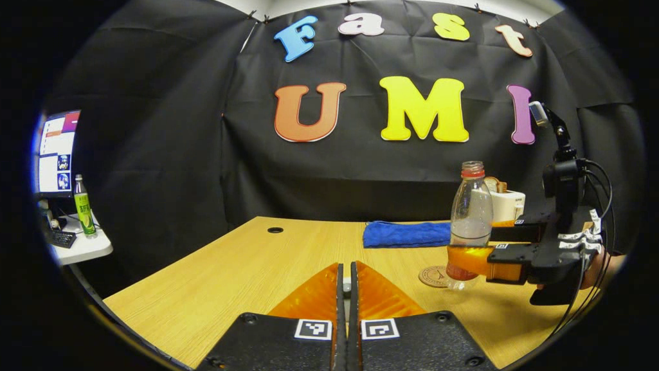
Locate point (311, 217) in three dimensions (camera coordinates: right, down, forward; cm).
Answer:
(-7.2, 14.1, 79.4)

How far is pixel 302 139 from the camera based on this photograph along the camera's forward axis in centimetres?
77.2

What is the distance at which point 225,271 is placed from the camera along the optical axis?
1.139ft

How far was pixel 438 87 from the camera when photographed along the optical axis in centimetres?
62.2

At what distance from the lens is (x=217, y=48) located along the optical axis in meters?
0.672

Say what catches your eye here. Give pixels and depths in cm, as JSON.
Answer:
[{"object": "coaster", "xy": [433, 276], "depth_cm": 32.7}]

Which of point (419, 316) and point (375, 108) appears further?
point (375, 108)

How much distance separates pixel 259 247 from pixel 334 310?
46.0cm

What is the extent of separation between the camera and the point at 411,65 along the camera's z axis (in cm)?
64.6

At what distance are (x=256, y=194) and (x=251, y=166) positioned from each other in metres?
0.140

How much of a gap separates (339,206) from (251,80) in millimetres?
783

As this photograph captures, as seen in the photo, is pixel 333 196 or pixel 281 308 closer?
pixel 281 308

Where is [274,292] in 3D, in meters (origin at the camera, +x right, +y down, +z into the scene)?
(-0.100, 0.211, 0.302)

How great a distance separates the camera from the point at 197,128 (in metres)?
0.698

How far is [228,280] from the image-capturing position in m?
0.314

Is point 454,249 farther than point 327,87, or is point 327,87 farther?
point 327,87

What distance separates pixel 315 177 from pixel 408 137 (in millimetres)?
382

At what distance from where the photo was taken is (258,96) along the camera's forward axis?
0.813 meters
